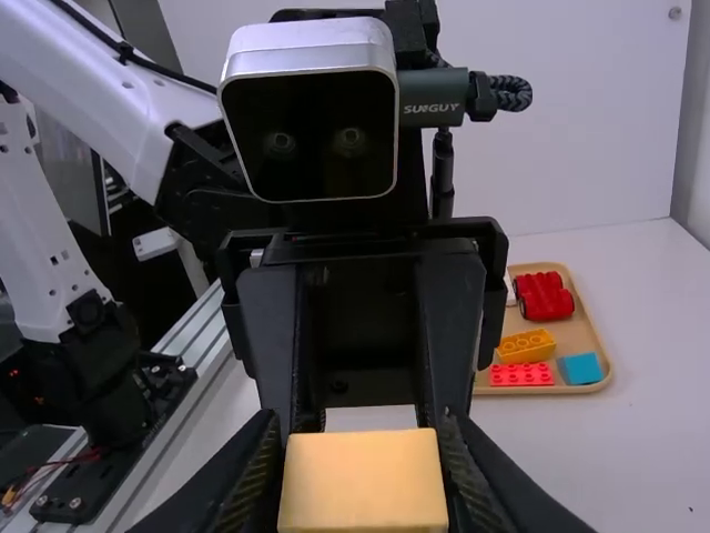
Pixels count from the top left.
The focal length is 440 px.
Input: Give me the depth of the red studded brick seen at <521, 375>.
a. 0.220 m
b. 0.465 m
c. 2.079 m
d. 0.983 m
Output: b
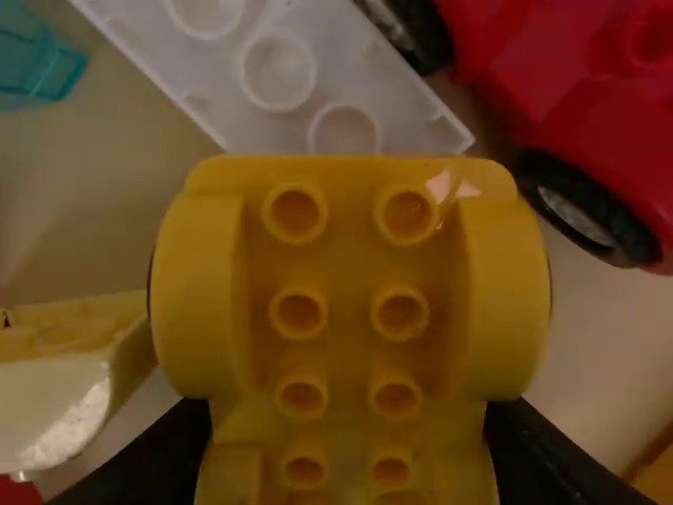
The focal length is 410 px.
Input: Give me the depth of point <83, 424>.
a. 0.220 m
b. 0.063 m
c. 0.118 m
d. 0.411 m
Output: b
